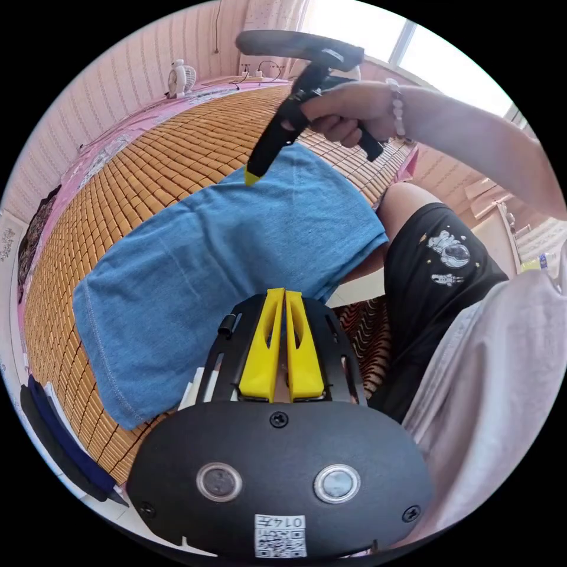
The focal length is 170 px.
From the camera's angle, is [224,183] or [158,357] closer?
[158,357]

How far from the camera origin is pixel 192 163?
0.26 metres

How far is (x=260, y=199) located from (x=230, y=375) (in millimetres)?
235

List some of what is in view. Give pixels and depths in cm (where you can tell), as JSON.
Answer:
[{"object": "woven bamboo-tile mat", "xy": [177, 147]}, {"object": "folded light blue denim jeans", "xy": [224, 259], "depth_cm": 19.5}, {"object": "small coded sticker", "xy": [280, 535]}]

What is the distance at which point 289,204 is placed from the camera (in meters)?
0.23

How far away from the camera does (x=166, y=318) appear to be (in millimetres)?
166

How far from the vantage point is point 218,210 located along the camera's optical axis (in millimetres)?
214

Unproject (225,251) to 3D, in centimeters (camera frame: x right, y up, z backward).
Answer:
(-7.4, 4.7, -19.8)

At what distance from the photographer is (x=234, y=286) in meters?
0.19

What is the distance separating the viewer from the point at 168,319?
0.544 feet

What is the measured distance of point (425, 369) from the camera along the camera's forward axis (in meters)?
0.12

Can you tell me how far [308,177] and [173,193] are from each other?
0.804 feet

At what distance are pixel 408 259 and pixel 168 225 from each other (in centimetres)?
36.1

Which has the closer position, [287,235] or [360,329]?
[287,235]

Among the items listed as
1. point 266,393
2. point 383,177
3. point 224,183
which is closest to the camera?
point 266,393

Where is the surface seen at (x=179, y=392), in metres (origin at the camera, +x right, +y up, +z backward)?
(-0.121, -0.118, -0.146)

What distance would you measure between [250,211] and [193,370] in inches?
8.59

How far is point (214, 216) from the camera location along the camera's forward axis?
0.690 feet
